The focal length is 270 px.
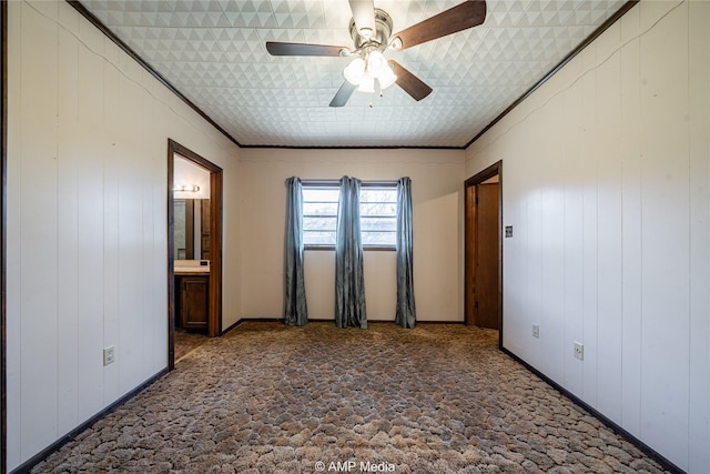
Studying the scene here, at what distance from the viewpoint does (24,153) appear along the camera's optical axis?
1354 millimetres

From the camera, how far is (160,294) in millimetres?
2326

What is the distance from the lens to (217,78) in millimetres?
2287

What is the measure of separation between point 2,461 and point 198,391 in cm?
95

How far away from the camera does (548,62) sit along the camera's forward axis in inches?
81.0

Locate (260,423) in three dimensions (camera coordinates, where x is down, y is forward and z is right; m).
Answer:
(1.18, 1.73, -0.60)

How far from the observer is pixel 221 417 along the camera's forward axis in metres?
1.78

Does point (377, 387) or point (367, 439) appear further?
point (377, 387)

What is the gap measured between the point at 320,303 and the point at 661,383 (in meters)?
3.28

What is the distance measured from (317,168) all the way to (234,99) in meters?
1.48

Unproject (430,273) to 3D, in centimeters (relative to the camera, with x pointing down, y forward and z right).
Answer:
(53, 392, 109)

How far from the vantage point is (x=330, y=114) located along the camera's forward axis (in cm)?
295

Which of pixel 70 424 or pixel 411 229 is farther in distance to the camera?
pixel 411 229

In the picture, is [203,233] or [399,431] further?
[203,233]

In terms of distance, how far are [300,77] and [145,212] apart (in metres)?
1.66

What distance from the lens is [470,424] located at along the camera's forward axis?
68.2 inches

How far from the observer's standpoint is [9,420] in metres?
1.29

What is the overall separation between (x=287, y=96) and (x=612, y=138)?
2.50 m

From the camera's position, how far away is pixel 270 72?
2.22 metres

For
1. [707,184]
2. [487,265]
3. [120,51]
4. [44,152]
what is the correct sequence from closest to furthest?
[707,184]
[44,152]
[120,51]
[487,265]

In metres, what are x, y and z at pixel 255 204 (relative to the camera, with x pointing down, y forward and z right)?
(-0.47, 3.97, -1.44)

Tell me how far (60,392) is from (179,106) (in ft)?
7.67

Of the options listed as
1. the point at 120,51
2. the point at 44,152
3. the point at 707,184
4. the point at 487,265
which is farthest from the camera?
the point at 487,265
